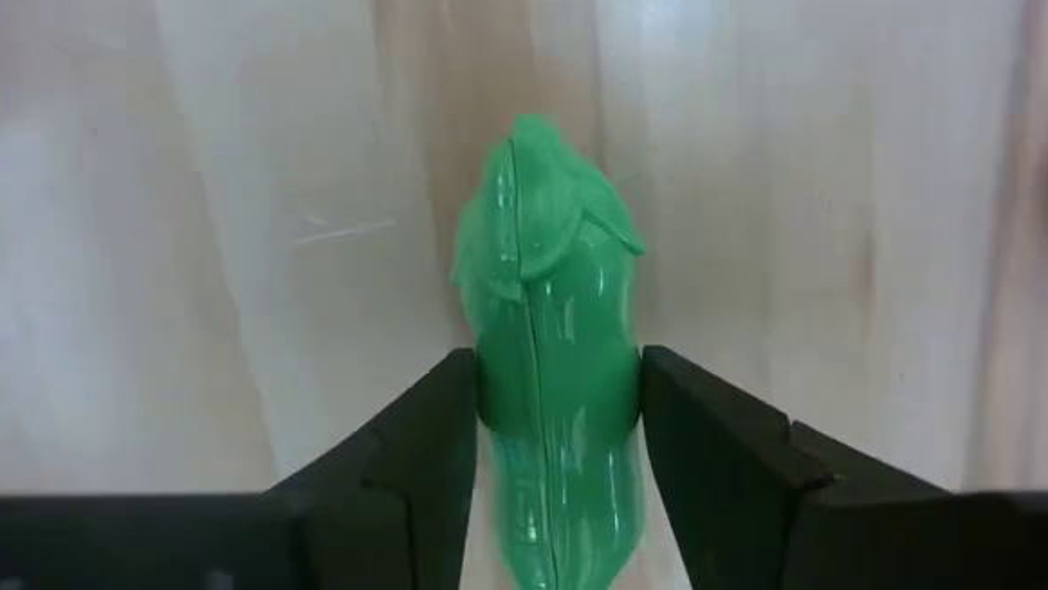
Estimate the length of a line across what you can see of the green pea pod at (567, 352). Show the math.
True size: about 2.7 cm
Endpoints: (479, 353), (638, 352)
Size in pixels = sqrt((638 - 479)^2 + (353 - 352)^2) = 159 px
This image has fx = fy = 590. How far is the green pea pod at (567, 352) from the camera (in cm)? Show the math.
Distance = focal length * true size / size in pixels = 590 * 2.7 / 159 = 10.0 cm
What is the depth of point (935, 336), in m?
0.124
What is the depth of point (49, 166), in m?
0.114
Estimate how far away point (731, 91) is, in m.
0.111
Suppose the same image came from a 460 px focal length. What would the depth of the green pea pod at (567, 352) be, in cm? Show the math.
Distance = focal length * true size / size in pixels = 460 * 2.7 / 159 = 7.8 cm
